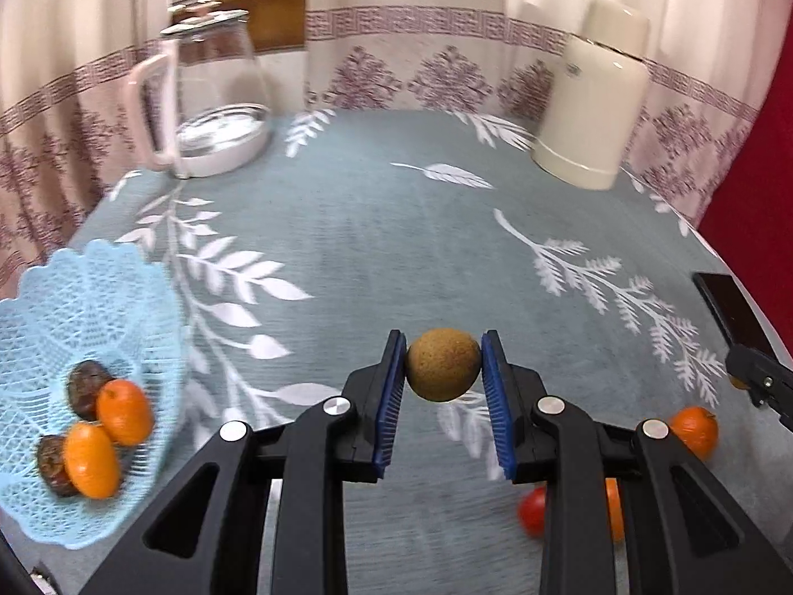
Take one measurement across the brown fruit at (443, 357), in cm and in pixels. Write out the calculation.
True size ≈ 2.5 cm
Edge pixels: (443, 328), (443, 401)
Size in pixels = 401 - 328 = 73 px
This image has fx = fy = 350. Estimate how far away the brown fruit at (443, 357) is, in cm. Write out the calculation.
Distance from the camera = focal length * true size / size in pixels = 350 * 2.5 / 73 = 12.0 cm
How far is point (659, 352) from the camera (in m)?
0.229
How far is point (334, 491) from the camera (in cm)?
5.2
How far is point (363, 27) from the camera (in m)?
0.456
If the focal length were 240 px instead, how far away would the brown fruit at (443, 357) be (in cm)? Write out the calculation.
Distance from the camera = focal length * true size / size in pixels = 240 * 2.5 / 73 = 8.2 cm
